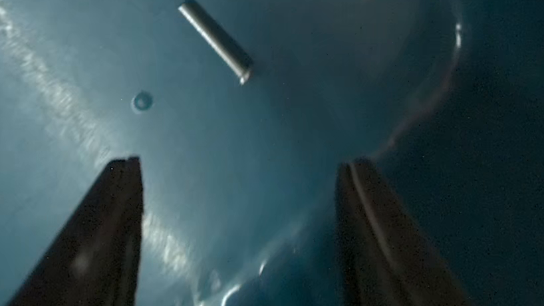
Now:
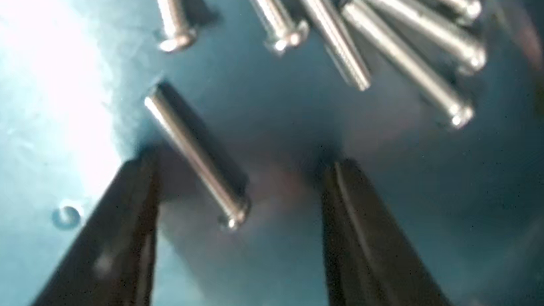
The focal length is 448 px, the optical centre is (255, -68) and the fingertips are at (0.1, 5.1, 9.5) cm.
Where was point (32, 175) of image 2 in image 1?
[117, 75]
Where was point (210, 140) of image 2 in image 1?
[222, 31]
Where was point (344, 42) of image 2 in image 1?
out of view
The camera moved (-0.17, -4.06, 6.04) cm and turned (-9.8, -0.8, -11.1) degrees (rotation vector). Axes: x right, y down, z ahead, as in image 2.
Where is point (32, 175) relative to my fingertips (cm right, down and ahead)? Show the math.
Match in image 1: (117, 75)
Lens distortion: small
Without the rotation = (117, 75) rotated by (9.8, 0.8, 11.1) degrees = (112, -33)
Disparity in y = -33 - 175 = -208 px
Pixels from centre = -33 - (-68) = 35 px
Depth = (focal length * move down - pixels from centre * move ahead) / disparity = (448 * (-4.06) - 35 * 6.04) / (-208) = (-1818.88 - 211.4) / (-208) = -2030.28 / (-208) = 9.8 cm
Right of the camera: about -4.9 cm
Down from the camera: about 4.9 cm
Offset = (right, down, depth) - fingertips = (-4.9, 4.9, 9.8) - (0.1, 5.1, 9.5) = (-5.0, -0.2, 0.3) cm
Between the fingers? maybe
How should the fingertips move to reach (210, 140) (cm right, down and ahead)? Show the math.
Match in image 1: (222, 31)
Lens distortion: small
Without the rotation = (222, 31) rotated by (9.8, 0.8, 11.1) degrees = (218, -54)
Disparity in y = -54 - 140 = -194 px
Pixels from centre = -54 - (-68) = 14 px
Depth = (focal length * move down - pixels from centre * move ahead) / disparity = (448 * (-4.06) - 14 * 6.04) / (-194) = (-1818.88 - 84.56) / (-194) = -1903.44 / (-194) = 9.8 cm
Right of the camera: about -1.0 cm
Down from the camera: about 4.2 cm
Offset = (right, down, depth) - fingertips = (-1.0, 4.2, 9.8) - (0.1, 5.1, 9.5) = (-1.1, -0.9, 0.3) cm
Between the fingers? maybe
